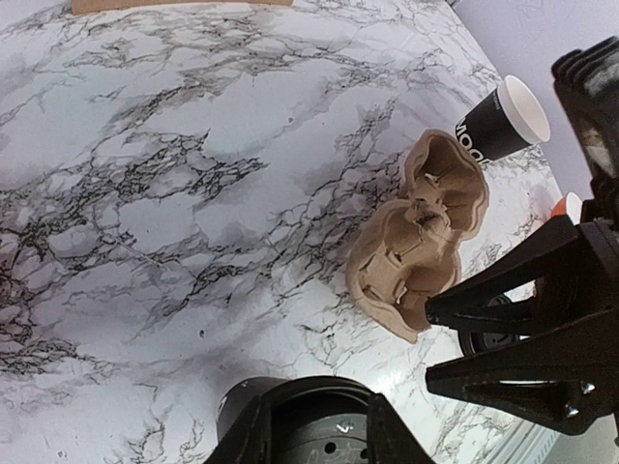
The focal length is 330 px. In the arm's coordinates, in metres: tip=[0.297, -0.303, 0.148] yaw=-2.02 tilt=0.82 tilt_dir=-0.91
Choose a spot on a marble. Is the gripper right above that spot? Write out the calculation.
Marble: at (200, 154)
Where the gripper would land: (290, 394)
Gap right in the picture ≈ -0.036 m
Gap up in the picture ≈ 0.160 m
Picture right, in the arm's axes = (cos(yaw), sin(yaw)) = (cos(-2.02), sin(-2.02)) = (-0.434, -0.901)
Picture up, in the arm's axes = (-sin(yaw), cos(yaw)) = (0.901, -0.434)
Move = gap right × picture right + gap up × picture up = -0.036 × (-0.434, -0.901) + 0.160 × (0.901, -0.434) = (0.160, -0.037) m
New position = tip + move = (0.297, -0.303) + (0.160, -0.037) = (0.457, -0.340) m
Length of the move = √(0.160² + (-0.037)²) = 0.164 m
Lined up (within 0.02 m)? 0.164 ≥ 0.02, so no
